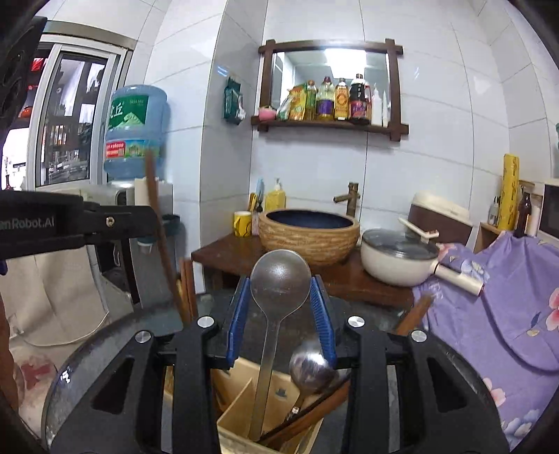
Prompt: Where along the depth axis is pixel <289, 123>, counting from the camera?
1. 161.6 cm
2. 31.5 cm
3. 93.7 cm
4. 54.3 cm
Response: 3.

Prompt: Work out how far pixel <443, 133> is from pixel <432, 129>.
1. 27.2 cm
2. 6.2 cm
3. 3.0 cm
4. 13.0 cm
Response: 2.

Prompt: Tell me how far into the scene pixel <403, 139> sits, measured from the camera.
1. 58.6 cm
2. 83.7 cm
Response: 2.

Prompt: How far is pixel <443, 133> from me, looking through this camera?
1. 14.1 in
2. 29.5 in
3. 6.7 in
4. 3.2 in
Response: 2.

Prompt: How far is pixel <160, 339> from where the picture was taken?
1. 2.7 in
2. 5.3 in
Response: 1.

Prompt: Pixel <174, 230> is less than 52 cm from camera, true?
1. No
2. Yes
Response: 1.

